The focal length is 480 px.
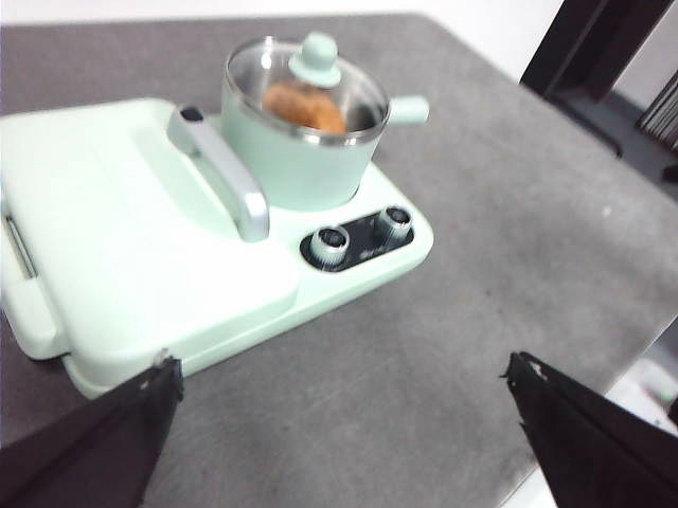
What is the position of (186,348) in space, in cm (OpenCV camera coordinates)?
(-11.0, 6.5, 33.1)

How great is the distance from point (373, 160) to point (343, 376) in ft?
1.107

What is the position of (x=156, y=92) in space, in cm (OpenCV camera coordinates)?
(-24.4, -20.8, 62.0)

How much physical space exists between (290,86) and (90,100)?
11.18 inches

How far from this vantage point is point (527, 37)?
1.482 meters

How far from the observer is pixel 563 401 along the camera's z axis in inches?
3.75

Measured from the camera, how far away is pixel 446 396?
0.446m

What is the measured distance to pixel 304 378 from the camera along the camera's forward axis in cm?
41.6

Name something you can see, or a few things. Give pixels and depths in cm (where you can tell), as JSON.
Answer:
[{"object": "pot", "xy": [298, 148], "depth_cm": 41.2}, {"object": "glass lid", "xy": [308, 89]}]

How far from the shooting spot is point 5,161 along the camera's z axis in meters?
0.366

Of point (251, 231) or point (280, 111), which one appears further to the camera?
point (280, 111)

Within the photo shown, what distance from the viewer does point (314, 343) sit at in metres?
0.443

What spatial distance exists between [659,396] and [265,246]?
457 mm

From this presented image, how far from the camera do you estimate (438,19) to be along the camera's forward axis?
3.806ft

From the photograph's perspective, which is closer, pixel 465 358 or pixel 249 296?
pixel 249 296

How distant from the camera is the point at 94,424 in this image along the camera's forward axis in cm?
8.8

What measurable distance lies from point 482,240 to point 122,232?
0.428 metres

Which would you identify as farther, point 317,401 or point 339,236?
point 339,236
